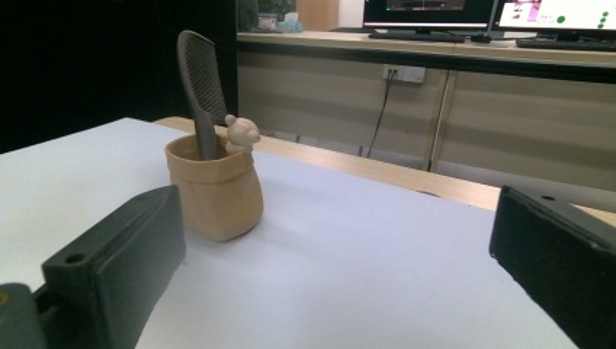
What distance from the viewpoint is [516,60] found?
0.93 metres

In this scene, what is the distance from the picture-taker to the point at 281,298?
0.745 feet

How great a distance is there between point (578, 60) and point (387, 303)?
3.770ft

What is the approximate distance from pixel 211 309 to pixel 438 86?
52.17 inches

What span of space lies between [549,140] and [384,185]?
1.17m

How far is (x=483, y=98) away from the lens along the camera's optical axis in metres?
1.25

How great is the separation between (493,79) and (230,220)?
127.4 centimetres

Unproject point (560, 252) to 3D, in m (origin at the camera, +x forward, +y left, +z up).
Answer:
(0.068, -0.055, -0.017)

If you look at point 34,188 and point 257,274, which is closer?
point 257,274

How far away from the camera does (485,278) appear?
0.24 metres

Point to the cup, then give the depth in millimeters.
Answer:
[215, 191], 260 millimeters

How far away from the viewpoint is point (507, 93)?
1195 mm

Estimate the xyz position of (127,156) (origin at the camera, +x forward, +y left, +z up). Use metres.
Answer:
(0.443, 0.254, 0.025)

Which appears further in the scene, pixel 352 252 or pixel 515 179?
pixel 515 179

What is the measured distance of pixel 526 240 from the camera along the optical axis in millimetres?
78

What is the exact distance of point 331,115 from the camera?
62.73 inches

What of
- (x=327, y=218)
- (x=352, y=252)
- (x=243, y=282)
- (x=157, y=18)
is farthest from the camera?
(x=157, y=18)

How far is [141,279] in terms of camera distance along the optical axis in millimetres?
65
